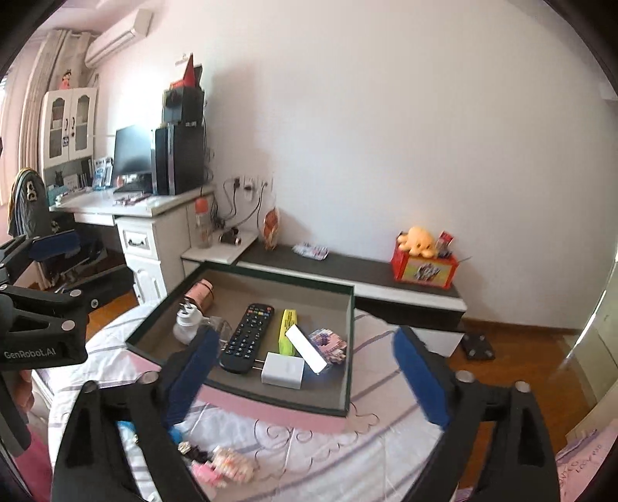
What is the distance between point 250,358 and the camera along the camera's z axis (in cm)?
28.6

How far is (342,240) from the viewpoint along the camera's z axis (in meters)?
1.333

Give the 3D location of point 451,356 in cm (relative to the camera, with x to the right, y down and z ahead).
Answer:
(91.1, 57.0, 118.6)

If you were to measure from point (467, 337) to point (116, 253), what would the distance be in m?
3.062

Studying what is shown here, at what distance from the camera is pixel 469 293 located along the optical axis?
4.307ft

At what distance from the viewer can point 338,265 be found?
1.226 metres

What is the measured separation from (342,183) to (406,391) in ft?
3.611

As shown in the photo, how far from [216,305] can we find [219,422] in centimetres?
21.4

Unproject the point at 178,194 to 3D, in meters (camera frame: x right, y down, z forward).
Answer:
(-0.640, -0.357, 1.053)

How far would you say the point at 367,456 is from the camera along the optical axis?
7.42 inches

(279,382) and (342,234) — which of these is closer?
(279,382)

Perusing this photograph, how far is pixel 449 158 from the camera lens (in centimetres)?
100.5

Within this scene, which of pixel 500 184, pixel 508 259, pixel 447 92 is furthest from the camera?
pixel 508 259

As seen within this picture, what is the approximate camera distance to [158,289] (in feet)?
3.459

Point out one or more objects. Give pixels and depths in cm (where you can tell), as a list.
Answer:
- copper cylinder (199, 295): 35.1 cm
- black remote (247, 338): 31.7 cm
- white plug adapter (185, 323): 28.8 cm
- yellow highlighter (286, 323)
- white charger (283, 370): 26.9 cm

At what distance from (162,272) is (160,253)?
0.096m

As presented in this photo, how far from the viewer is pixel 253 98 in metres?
1.051

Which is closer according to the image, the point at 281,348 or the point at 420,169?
the point at 281,348
